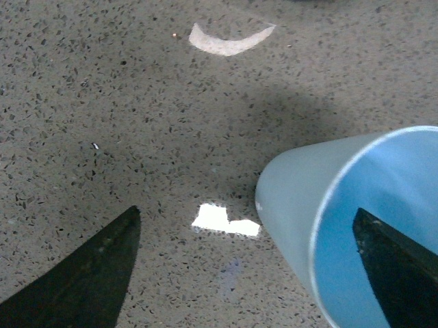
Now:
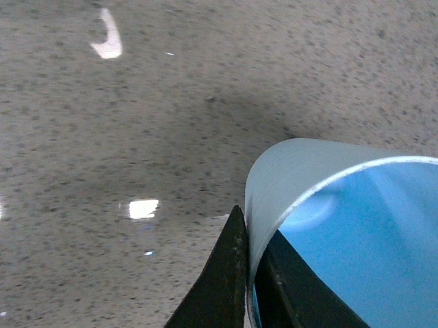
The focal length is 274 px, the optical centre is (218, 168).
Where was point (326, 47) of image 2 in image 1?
out of view
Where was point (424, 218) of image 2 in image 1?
out of view
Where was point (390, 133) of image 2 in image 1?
out of view
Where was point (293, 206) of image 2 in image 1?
moved
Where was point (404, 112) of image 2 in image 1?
out of view
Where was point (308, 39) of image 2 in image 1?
out of view
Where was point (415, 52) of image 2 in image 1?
out of view
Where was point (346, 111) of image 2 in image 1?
out of view
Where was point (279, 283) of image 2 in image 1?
on the gripper
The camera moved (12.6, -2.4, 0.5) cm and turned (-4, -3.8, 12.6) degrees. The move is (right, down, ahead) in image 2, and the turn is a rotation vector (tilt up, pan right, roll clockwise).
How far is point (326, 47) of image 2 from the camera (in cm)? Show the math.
Same point in image 1: out of view, so can't triangulate
Estimated depth ≈ 17.2 cm
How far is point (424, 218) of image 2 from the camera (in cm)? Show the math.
Same point in image 1: out of view, so can't triangulate
Estimated depth ≈ 10.6 cm
